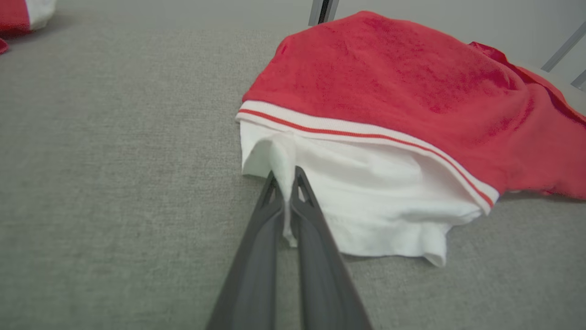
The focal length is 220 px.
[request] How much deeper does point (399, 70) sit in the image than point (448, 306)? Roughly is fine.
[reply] 7cm
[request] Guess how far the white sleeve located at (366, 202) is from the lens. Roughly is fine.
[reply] 12cm
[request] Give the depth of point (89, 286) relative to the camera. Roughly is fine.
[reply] 8cm
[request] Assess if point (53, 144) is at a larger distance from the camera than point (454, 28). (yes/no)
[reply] No
